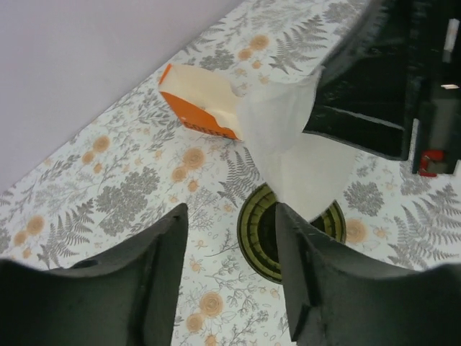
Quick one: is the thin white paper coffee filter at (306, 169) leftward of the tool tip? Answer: no
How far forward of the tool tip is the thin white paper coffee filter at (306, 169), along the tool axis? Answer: 4.6 centimetres
